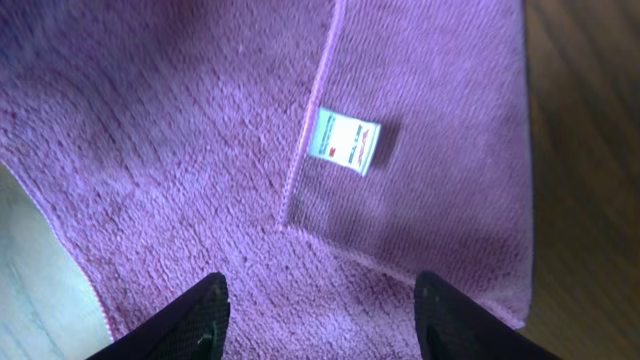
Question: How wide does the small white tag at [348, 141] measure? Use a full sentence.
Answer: A gripper closing on the small white tag at [348, 141] needs an opening of about 0.029 meters.

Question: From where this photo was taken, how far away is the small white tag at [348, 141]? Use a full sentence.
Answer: The camera sees the small white tag at [348, 141] at a depth of 0.149 meters.

